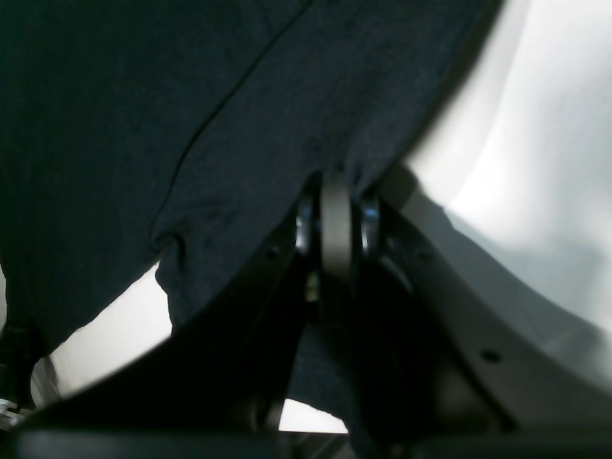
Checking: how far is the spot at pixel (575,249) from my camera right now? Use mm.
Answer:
87 mm
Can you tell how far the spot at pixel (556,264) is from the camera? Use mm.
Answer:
88 mm
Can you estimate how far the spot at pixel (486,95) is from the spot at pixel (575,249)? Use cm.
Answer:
4.9 cm
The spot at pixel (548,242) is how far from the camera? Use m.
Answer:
0.089 m
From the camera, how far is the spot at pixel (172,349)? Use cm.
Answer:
6.1 cm
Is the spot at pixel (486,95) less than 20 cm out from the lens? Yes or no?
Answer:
Yes
